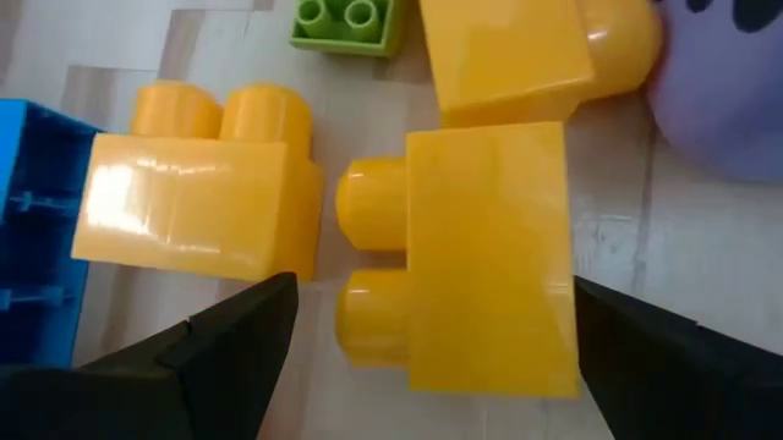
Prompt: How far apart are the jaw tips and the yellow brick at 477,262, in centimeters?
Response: approx. 2.4cm

